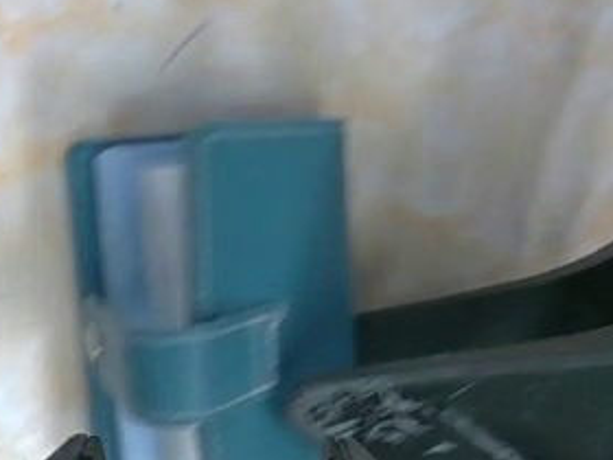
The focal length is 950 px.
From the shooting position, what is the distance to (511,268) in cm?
31.9

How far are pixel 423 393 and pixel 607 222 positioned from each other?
160mm

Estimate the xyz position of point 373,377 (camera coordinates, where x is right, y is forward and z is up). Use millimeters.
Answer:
(14, 207, -33)

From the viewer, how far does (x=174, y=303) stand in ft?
0.71

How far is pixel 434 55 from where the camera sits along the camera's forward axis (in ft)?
0.96

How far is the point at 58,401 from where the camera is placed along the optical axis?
0.24 m

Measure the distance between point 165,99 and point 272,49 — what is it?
0.113ft

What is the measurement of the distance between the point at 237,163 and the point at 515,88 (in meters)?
0.13

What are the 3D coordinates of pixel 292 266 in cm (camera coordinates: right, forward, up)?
(-0.4, 23.0, -0.9)

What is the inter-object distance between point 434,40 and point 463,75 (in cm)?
1.5

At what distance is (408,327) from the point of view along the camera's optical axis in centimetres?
27.2

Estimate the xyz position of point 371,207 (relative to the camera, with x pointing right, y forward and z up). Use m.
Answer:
(0.018, 0.286, 0.006)

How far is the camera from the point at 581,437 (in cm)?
20.1

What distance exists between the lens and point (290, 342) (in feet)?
0.75

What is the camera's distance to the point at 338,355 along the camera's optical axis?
0.25 m

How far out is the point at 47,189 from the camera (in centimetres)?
23.3

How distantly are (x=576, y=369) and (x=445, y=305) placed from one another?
0.245 ft

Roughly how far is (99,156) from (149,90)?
0.090 ft
